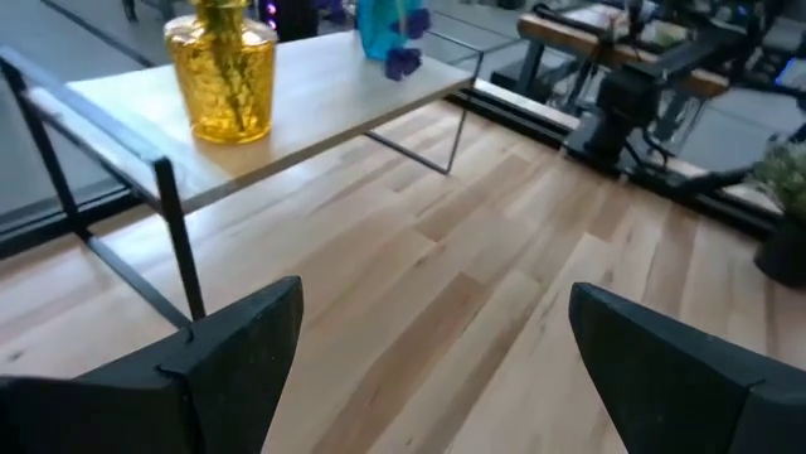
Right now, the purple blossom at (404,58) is 17 inches from the gripper tips.
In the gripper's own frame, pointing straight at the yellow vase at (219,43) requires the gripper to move up.
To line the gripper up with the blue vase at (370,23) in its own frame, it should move 2 inches to the left and 5 inches up.
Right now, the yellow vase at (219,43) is 10 inches from the gripper tips.
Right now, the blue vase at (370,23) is 17 inches from the gripper tips.
